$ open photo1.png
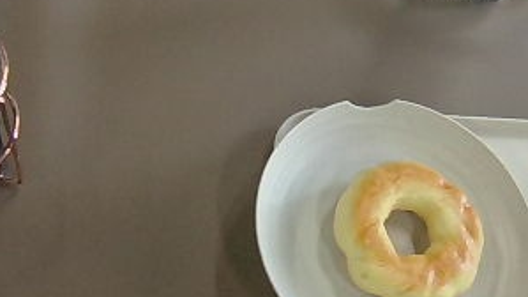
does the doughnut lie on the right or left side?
Right
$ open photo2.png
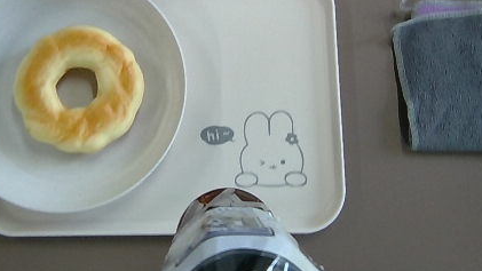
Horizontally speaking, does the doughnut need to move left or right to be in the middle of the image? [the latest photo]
Right
